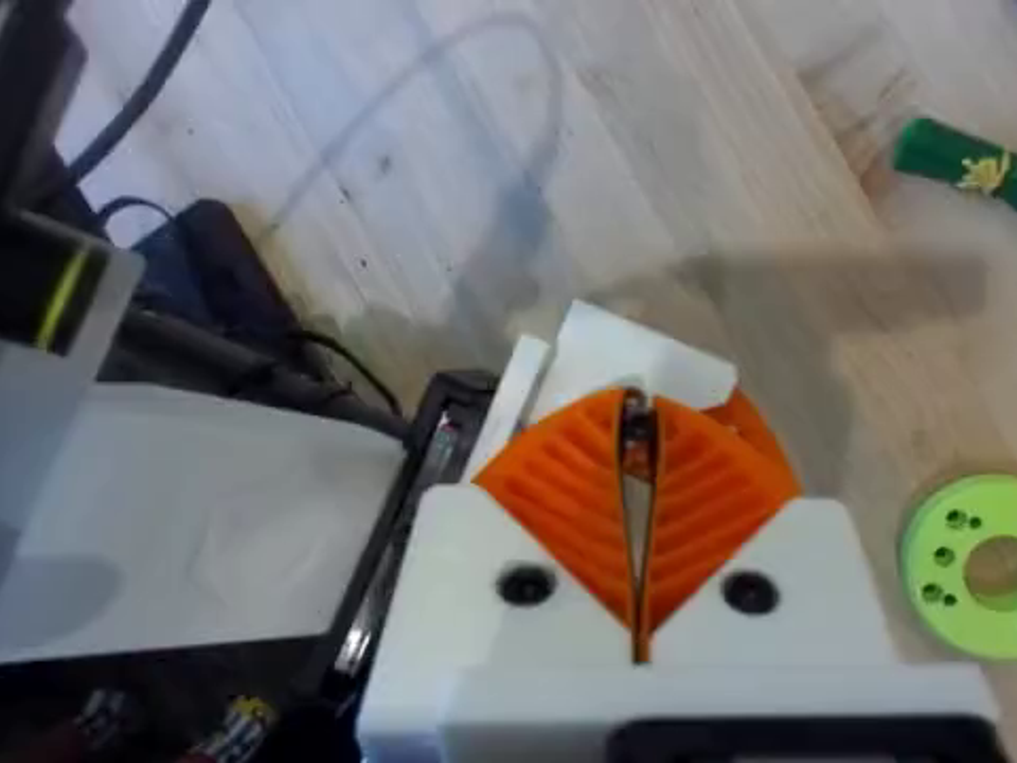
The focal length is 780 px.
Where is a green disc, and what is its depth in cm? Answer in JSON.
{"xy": [998, 624], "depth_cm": 37.3}
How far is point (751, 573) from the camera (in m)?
0.123
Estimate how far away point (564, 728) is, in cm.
9.2
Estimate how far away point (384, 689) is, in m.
0.101
